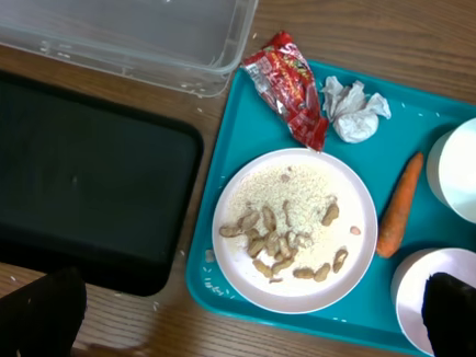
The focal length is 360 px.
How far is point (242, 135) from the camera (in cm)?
41.0
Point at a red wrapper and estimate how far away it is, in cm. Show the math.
Position in the image: (278, 68)
Edges: (263, 47), (324, 143)
Size in the image = sqrt((324 - 263)**2 + (143 - 47)**2) = 114 px
True size ~ 12.2 cm
Depth = focal length * true size / size in the image = 360 * 12.2 / 114 = 38.5 cm
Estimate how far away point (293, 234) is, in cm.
40.0
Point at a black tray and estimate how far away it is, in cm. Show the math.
Position in the image: (55, 170)
Edges: (27, 267), (77, 93)
Size in the image = sqrt((77 - 27)**2 + (267 - 93)**2) = 181 px
True size ~ 20.0 cm
Depth = focal length * true size / size in the image = 360 * 20.0 / 181 = 39.8 cm
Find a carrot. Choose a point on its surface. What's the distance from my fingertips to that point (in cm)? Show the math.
Where the fingertips would meet: at (252, 286), depth ~ 9.5 cm
Carrot: at (394, 220), depth ~ 40.0 cm
Forward = object depth - fingertip depth = 40.0 - 9.5 = 30.5 cm
Right of the fingertips ~ 15.7 cm
Down from the fingertips ~ 3.4 cm
Distance = sqrt(forward**2 + right**2 + down**2) = sqrt(30.5**2 + 15.7**2 + 3.4**2) = 34.5 cm
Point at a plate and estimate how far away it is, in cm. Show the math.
Position in the image: (296, 296)
Edges: (294, 149), (294, 313)
Size in the image = 313 - 149 = 164 px
True size ~ 18.5 cm
Depth = focal length * true size / size in the image = 360 * 18.5 / 164 = 40.6 cm
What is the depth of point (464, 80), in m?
0.435
